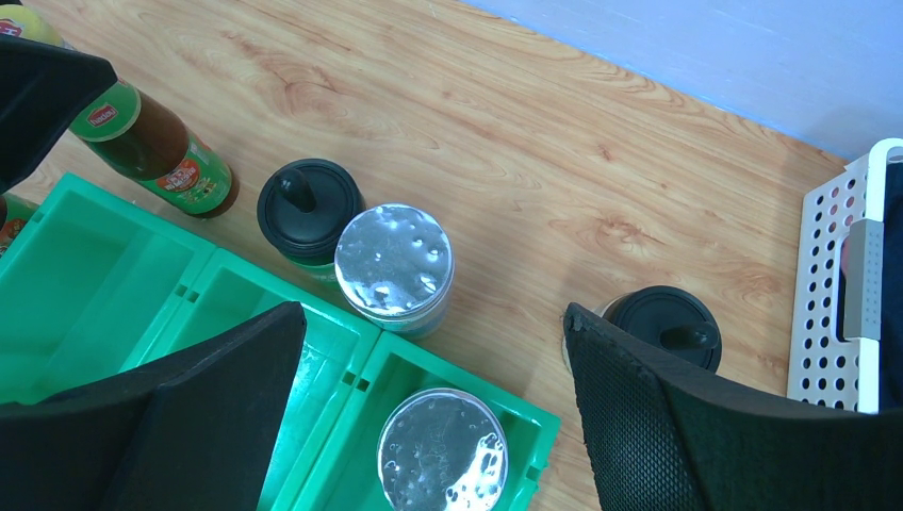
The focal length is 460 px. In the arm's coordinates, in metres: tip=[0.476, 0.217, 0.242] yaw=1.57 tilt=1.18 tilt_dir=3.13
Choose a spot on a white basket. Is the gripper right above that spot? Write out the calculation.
White basket: at (832, 375)
Where the gripper would land: (433, 354)
Error right in the picture ≈ 0.267 m
Error up in the picture ≈ -0.012 m
Picture right, in the arm's axes = (cos(yaw), sin(yaw)) = (cos(1.57), sin(1.57)) = (0.001, 1.000)
Picture up, in the arm's axes = (-sin(yaw), cos(yaw)) = (-1.000, 0.001)
Move = error right · picture right + error up · picture up = 0.267 · (0.001, 1.000) + (-0.012) · (-1.000, 0.001) = (0.012, 0.267) m
New position = tip + move = (0.476, 0.217) + (0.012, 0.267) = (0.488, 0.484) m
Length of the move = √(0.012² + 0.267²) = 0.267 m
Lined up (within 0.02 m)? 0.267 ≥ 0.02, so no
